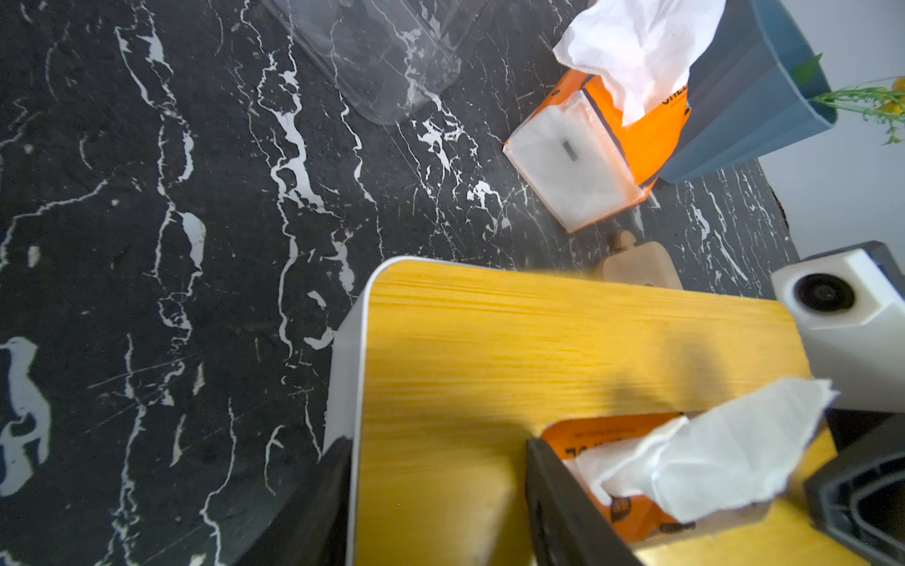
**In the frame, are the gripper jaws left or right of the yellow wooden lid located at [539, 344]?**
left

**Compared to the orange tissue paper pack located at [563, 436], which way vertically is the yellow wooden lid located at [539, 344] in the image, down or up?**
up

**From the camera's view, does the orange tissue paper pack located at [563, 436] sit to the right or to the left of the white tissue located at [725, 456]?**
left

